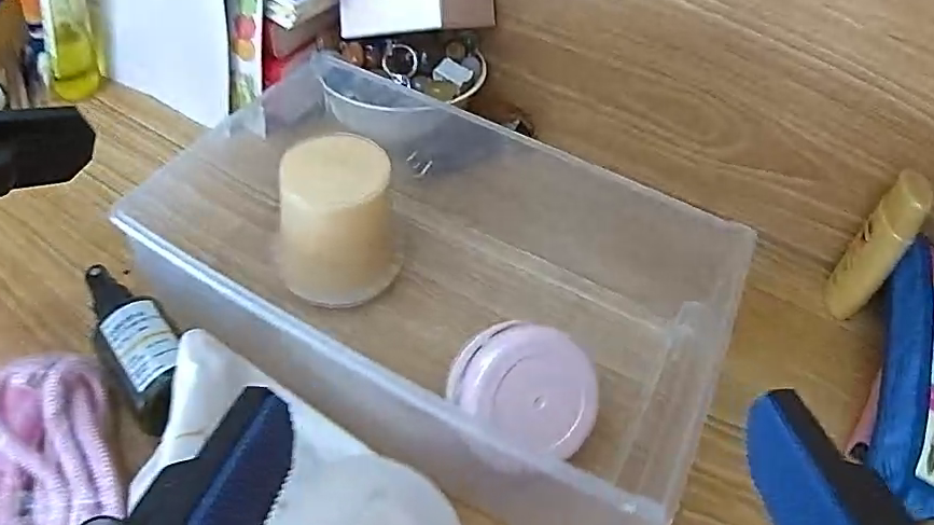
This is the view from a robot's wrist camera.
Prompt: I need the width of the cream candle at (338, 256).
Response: 5.3 centimetres

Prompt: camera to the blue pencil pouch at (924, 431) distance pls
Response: 25.9 centimetres

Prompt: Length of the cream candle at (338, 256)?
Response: 8.3 centimetres

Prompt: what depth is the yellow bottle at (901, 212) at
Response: 32.7 centimetres

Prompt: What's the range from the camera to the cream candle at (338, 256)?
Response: 30.1 centimetres

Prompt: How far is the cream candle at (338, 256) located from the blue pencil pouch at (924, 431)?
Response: 28.8 centimetres

